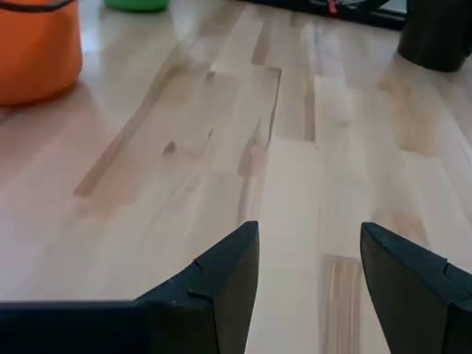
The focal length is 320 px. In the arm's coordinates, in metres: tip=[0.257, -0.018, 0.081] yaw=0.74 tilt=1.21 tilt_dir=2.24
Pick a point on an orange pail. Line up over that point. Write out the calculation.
Orange pail: pixel (22, 32)
Spot straight below the gripper: (272, 346)
Offset right in the image ~ -0.204 m
Offset up in the image ~ 0.181 m
Image right, in the arm's axes = (cos(yaw), sin(yaw)) = (cos(0.74), sin(0.74)) = (0.738, 0.674)
Image up, in the arm's axes = (-sin(yaw), cos(yaw)) = (-0.674, 0.738)
Move = offset right * image right + offset up * image up = -0.204 * (0.738, 0.674) + 0.181 * (-0.674, 0.738) = (-0.273, -0.004) m
New position = tip + move = (0.257, -0.018) + (-0.273, -0.004) = (-0.016, -0.022) m
Length of the move = sqrt((-0.273)**2 + (-0.004)**2) = 0.273 m
Already lined up (within 0.02 m)? 0.273 >= 0.02, so no
